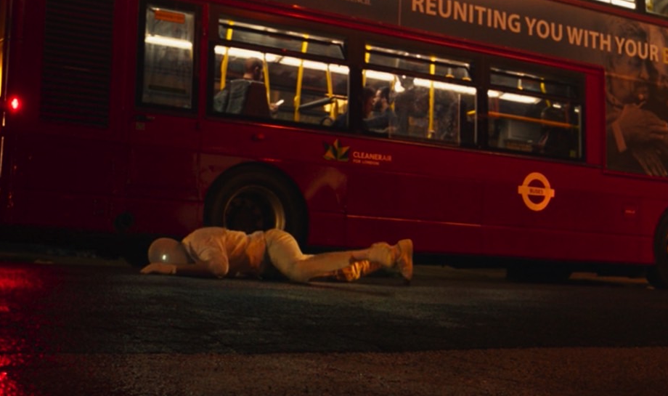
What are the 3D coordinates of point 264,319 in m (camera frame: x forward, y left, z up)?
(5.64, 0.38, -0.66)

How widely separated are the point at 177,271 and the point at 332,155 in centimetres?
273

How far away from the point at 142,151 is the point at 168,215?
619 millimetres

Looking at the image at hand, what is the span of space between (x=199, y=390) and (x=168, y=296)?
8.74ft

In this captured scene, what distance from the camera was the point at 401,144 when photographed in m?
10.8

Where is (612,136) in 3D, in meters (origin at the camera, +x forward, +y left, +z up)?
(12.34, -3.44, 0.76)

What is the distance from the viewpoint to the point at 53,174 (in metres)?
8.99

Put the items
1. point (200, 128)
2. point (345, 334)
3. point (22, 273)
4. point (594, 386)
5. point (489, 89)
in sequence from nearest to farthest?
point (594, 386), point (345, 334), point (22, 273), point (200, 128), point (489, 89)

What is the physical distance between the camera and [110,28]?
9.30 m

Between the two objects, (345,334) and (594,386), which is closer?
(594,386)

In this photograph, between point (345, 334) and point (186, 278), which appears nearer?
point (345, 334)

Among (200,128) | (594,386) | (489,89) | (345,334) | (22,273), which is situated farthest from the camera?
(489,89)

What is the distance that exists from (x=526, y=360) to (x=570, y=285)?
7808mm

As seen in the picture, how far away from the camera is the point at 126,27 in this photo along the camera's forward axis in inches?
369

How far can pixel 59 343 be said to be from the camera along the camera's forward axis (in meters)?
4.47

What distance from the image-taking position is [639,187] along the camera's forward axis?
12509mm

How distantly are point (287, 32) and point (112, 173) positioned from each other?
227cm

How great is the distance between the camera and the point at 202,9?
9.77 meters

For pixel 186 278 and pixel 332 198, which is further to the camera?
pixel 332 198

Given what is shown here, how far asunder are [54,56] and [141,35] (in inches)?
31.4

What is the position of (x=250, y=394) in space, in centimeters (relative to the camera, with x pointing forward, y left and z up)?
(369, 30, -70)

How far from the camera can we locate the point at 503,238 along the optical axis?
37.5 ft

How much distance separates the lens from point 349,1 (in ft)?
34.4
